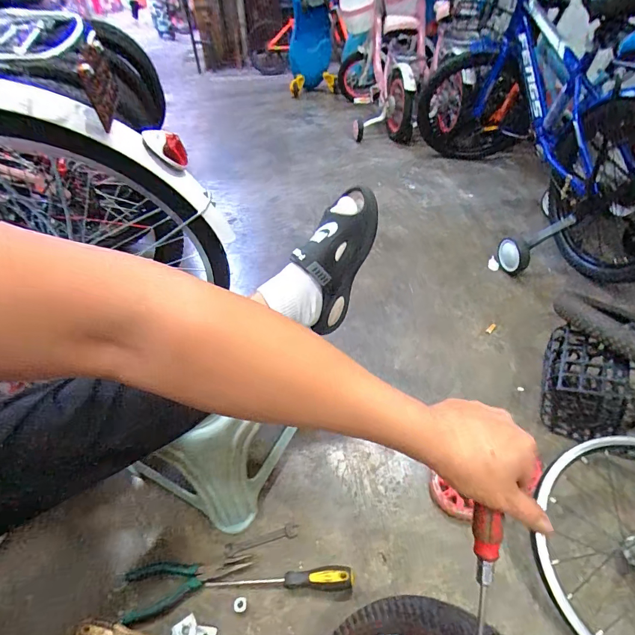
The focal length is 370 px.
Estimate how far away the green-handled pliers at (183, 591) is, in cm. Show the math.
Edges: (124, 613), (252, 564)
Physical size across the line of sight ~ 21.2 cm
Size in the image = sqrt((252 - 124)**2 + (613 - 564)**2) = 137 px
Depth = focal length * physical size / size in the image = 370 * 21.2 / 137 = 57.3 cm
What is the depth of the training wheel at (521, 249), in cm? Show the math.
Edges: (507, 274), (572, 214)
Physical size across the line of sight ~ 24.7 cm
Size in the image = sqrt((572 - 507)**2 + (274 - 214)**2) = 88 px
Depth = focal length * physical size / size in the image = 370 * 24.7 / 88 = 103.9 cm
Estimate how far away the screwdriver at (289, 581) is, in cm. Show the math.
Edges: (206, 582), (353, 581)
Physical size across the line of sight ~ 22.2 cm
Size in the image = sqrt((353 - 206)**2 + (582 - 581)**2) = 147 px
Depth = focal length * physical size / size in the image = 370 * 22.2 / 147 = 55.9 cm
